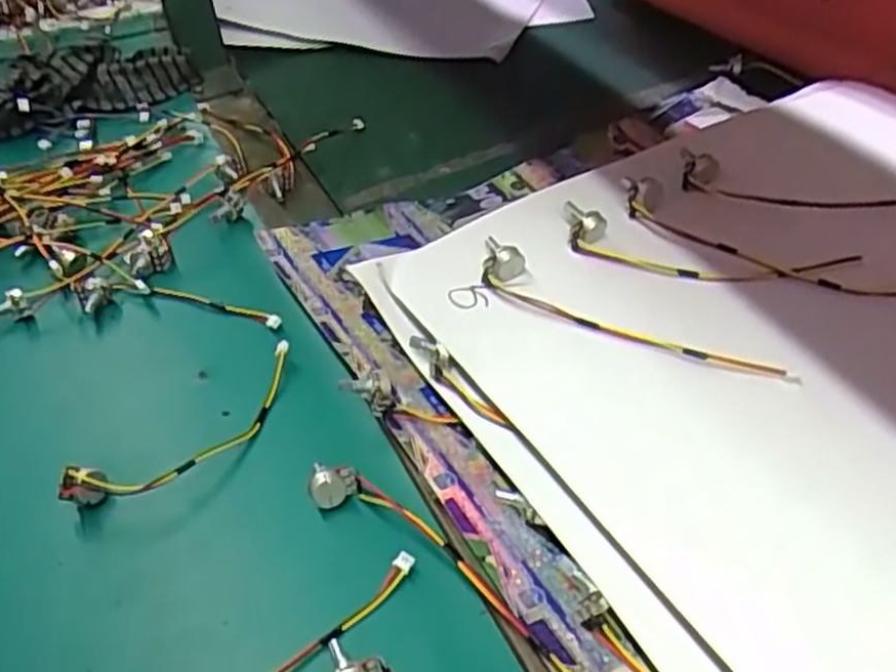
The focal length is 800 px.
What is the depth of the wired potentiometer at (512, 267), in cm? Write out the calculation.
Edge pixels: (487, 239), (798, 380)
True size ≈ 16.3 cm
Size in pixels = √((798 − 487)² + (380 − 239)²) = 341 px
Distance from the camera = focal length × true size ÷ size in pixels = 800 × 16.3 ÷ 341 = 38.2 cm
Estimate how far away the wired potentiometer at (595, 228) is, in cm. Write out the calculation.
Edge pixels: (565, 206), (862, 260)
True size ≈ 15.5 cm
Size in pixels = √((862 − 565)² + (260 − 206)²) = 302 px
Distance from the camera = focal length × true size ÷ size in pixels = 800 × 15.5 ÷ 302 = 41.1 cm
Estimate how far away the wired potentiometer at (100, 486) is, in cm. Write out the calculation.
Edge pixels: (56, 494), (287, 358)
True size ≈ 13.1 cm
Size in pixels = √((287 − 56)² + (494 − 358)²) = 268 px
Distance from the camera = focal length × true size ÷ size in pixels = 800 × 13.1 ÷ 268 = 39.1 cm
